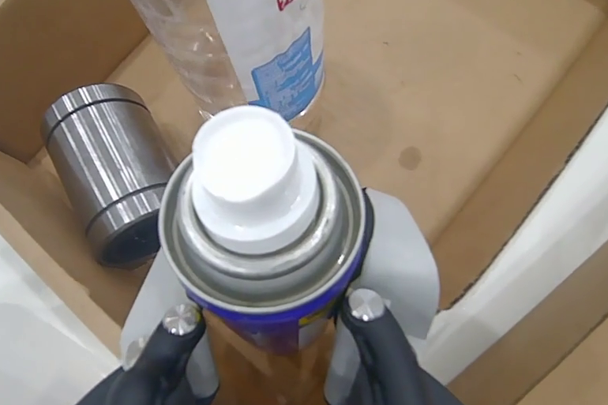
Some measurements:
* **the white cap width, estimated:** 24mm.
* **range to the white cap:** 68mm.
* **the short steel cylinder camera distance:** 155mm.
